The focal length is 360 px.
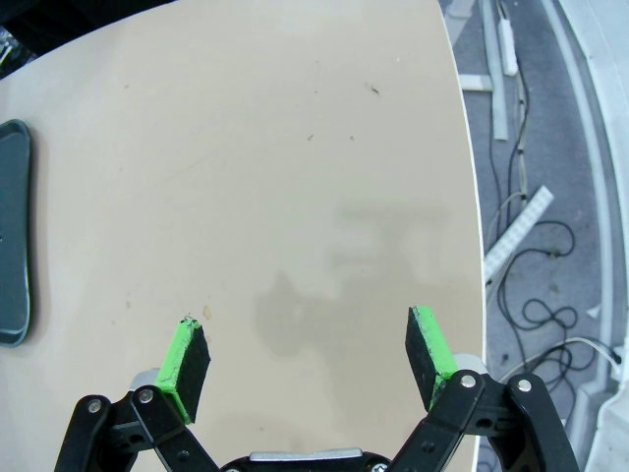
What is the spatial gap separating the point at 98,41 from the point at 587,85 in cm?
147.5

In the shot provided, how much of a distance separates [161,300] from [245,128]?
164mm

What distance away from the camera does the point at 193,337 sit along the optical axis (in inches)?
4.57

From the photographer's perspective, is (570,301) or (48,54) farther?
(570,301)

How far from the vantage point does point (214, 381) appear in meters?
0.282

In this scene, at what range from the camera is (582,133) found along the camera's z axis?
962mm

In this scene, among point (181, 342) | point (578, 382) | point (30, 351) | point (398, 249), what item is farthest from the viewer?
point (578, 382)

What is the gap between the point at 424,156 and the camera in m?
0.272

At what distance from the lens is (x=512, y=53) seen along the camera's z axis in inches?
38.97

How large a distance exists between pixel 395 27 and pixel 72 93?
34.3cm

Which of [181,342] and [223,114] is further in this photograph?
[223,114]

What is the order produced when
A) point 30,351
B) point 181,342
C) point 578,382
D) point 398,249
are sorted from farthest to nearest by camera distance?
point 578,382 > point 30,351 > point 398,249 > point 181,342

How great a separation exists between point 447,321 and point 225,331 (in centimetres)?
18.1

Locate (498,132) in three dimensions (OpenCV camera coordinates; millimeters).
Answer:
(588, -355, 998)

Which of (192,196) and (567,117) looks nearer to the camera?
(192,196)

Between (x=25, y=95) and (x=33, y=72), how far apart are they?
0.033 meters

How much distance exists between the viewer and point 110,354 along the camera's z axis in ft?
0.953

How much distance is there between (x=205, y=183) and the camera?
28.5 cm

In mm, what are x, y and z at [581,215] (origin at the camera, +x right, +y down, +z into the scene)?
(901, -92, 963)

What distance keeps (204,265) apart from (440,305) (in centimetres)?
19.4

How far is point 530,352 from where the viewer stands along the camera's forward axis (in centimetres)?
97.6

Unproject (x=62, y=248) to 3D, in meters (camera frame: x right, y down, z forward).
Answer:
(-0.257, 0.005, 0.297)

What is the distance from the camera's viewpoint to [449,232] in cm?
26.9
